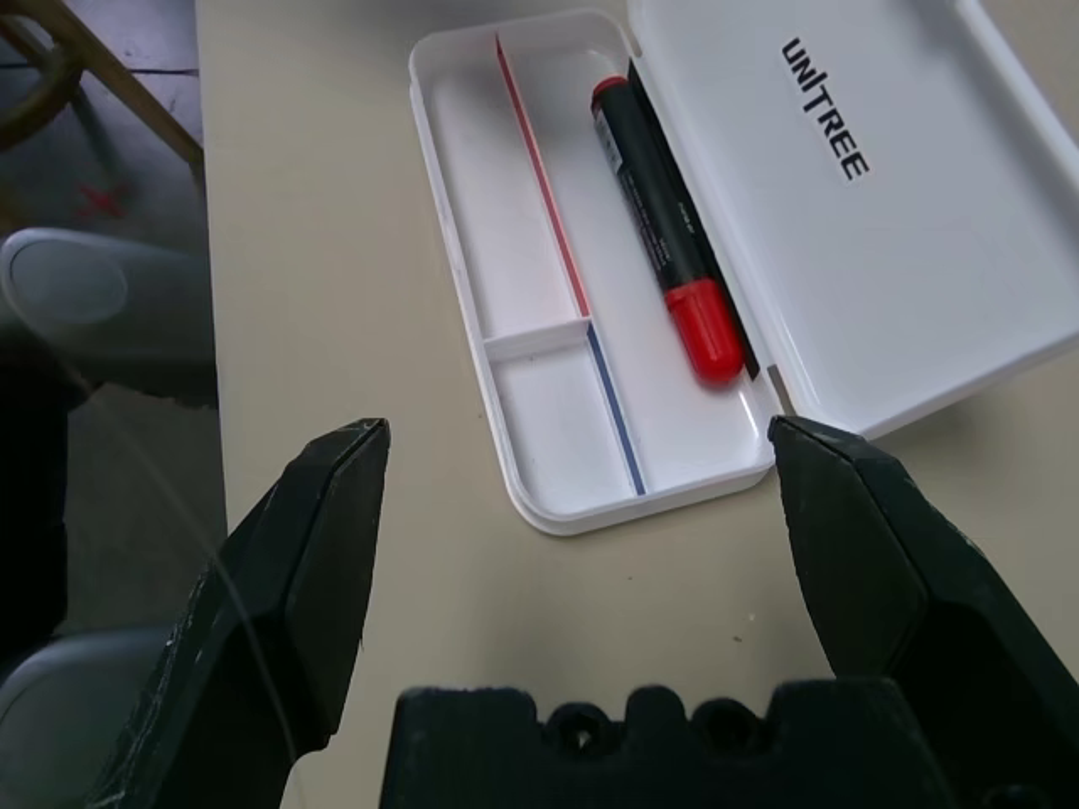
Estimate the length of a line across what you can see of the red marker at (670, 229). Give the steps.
Physical span ≈ 1.8 cm
Edge pixels: (645, 240), (693, 220)
Span in the image = √((693 - 645)² + (240 - 220)²) = 52 px
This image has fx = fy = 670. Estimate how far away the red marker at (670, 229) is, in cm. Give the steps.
Distance from the camera = focal length · physical span / span in the image = 670 · 1.8 / 52 = 23.2 cm
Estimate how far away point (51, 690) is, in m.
0.297
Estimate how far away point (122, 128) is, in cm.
120.9
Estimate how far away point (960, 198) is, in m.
0.164
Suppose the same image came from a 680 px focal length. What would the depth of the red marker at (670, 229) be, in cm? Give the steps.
Distance from the camera = focal length · physical span / span in the image = 680 · 1.8 / 52 = 23.5 cm
